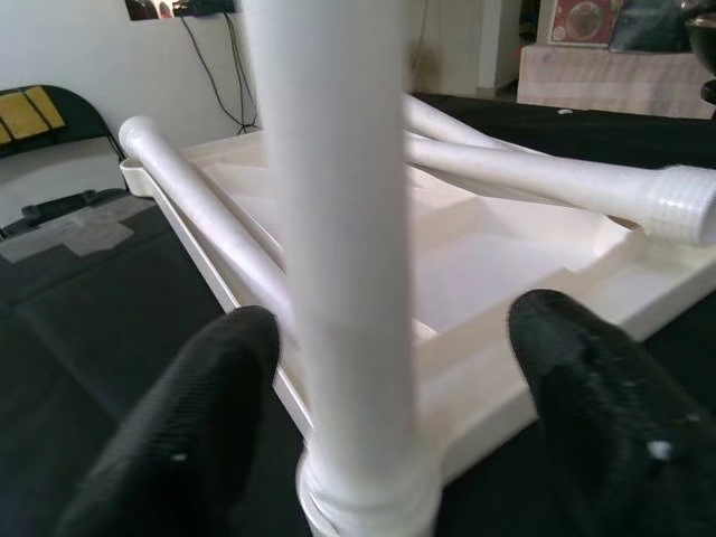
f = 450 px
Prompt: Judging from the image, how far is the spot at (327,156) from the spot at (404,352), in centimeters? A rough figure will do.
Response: around 5 cm

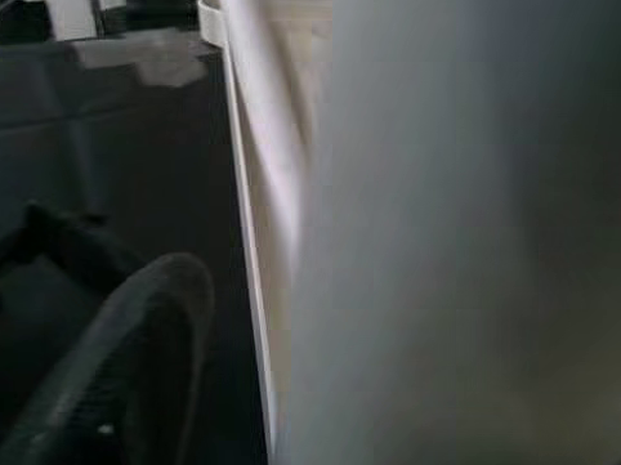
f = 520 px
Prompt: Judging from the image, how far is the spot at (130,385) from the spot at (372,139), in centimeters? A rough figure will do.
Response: around 4 cm

